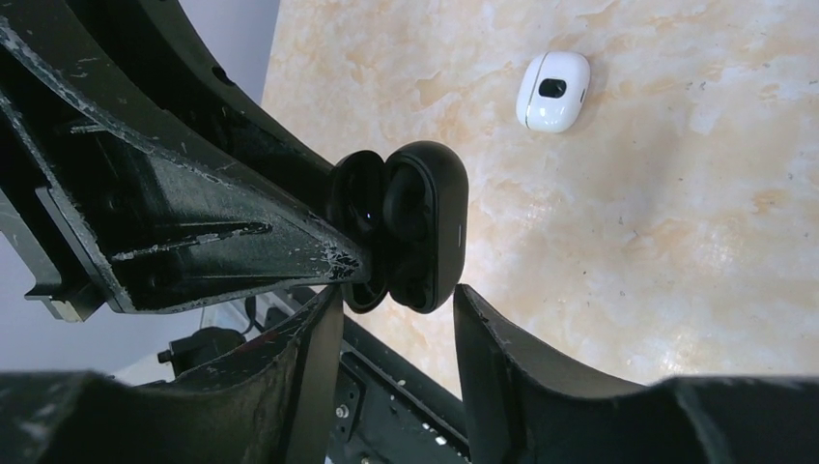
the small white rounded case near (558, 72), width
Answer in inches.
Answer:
roughly 1.7 in
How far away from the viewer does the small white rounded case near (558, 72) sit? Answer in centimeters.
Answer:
roughly 27.4 cm
